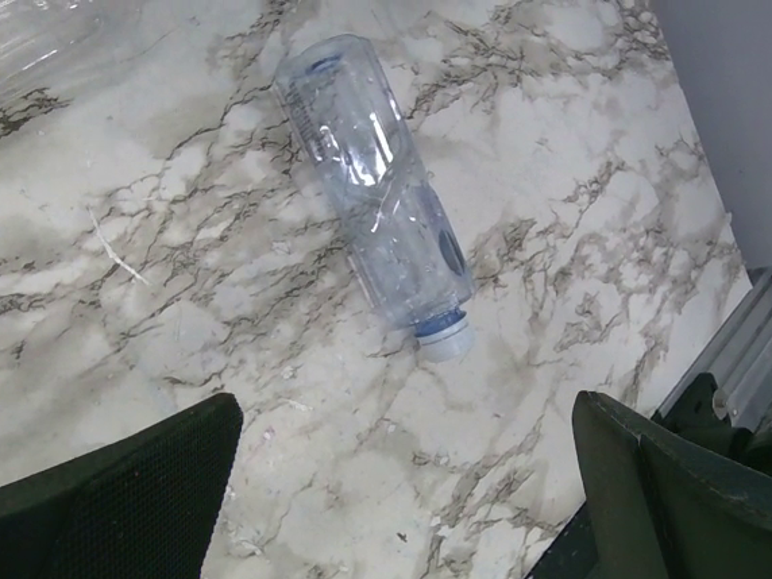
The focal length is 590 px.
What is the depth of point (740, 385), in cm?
62.7
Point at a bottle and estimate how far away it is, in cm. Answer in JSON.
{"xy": [329, 84], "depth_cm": 30.5}
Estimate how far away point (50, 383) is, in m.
0.25
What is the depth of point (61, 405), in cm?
25.2
